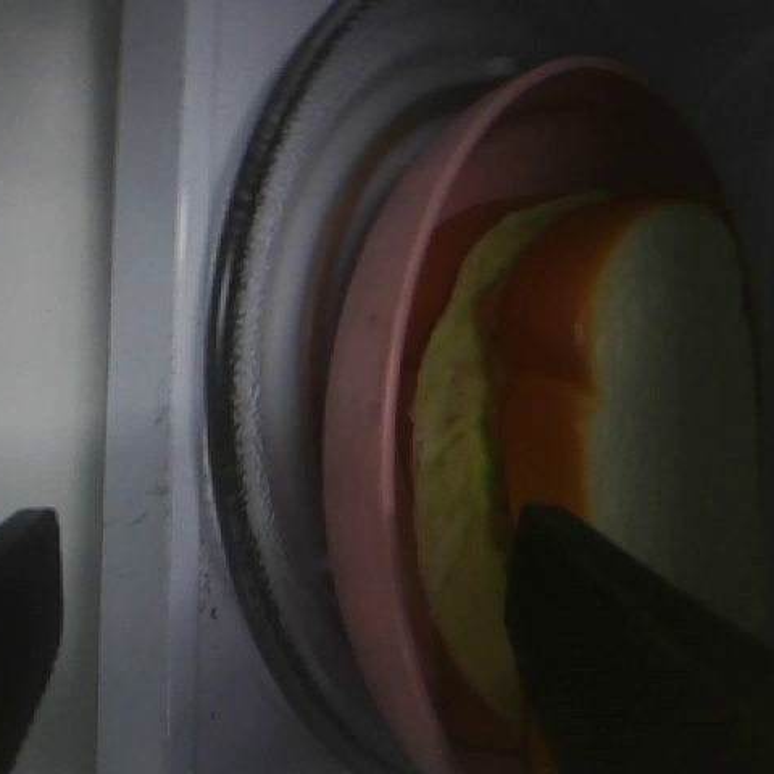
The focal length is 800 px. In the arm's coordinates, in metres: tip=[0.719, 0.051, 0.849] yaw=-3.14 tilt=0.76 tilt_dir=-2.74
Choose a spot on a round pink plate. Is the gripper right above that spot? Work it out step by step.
Round pink plate: at (362, 405)
Going straight down, the gripper lands at: (10, 459)
Gap right in the picture ≈ 0.038 m
Gap up in the picture ≈ 0.019 m
Picture right, in the arm's axes = (cos(yaw), sin(yaw)) = (cos(-3.14), sin(-3.14)) = (-1.000, -0.002)
Picture up, in the arm's axes = (-sin(yaw), cos(yaw)) = (0.002, -1.000)
Move = gap right * picture right + gap up * picture up = 0.038 * (-1.000, -0.002) + 0.019 * (0.002, -1.000) = (-0.038, -0.019) m
Target = tip + move = (0.719, 0.051) + (-0.038, -0.019) = (0.681, 0.032) m
Distance to move = sqrt((-0.038)^2 + (-0.019)^2) = 0.042 m
Lined up (within 0.02 m)? 0.042 >= 0.02, so no
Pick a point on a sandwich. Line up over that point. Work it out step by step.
Sandwich: at (674, 405)
Going straight down, the gripper lands at: (10, 459)
Gap right in the picture ≈ 0.125 m
Gap up in the picture ≈ 0.013 m
Picture right, in the arm's axes = (cos(yaw), sin(yaw)) = (cos(-3.14), sin(-3.14)) = (-1.000, -0.002)
Picture up, in the arm's axes = (-sin(yaw), cos(yaw)) = (0.002, -1.000)
Move = gap right * picture right + gap up * picture up = 0.125 * (-1.000, -0.002) + 0.013 * (0.002, -1.000) = (-0.125, -0.013) m
Target = tip + move = (0.719, 0.051) + (-0.125, -0.013) = (0.594, 0.038) m
Distance to move = sqrt((-0.125)^2 + (-0.013)^2) = 0.126 m
Lined up already (within 0.02 m)? 0.126 >= 0.02, so no
